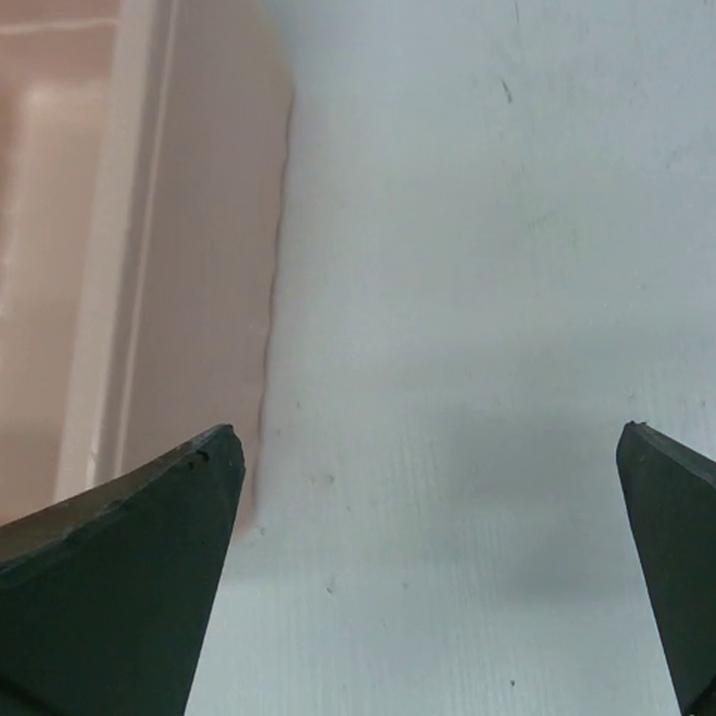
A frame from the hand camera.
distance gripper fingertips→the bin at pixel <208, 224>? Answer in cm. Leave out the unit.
13.3
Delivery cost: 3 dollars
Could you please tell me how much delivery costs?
3 dollars
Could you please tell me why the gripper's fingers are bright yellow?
The gripper's fingers are actually dark, close to black, rather than bright yellow.
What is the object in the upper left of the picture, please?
A pinkish plastic bin or tray
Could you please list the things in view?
A pinkish bin, a pale surface and two dark gripper fingers
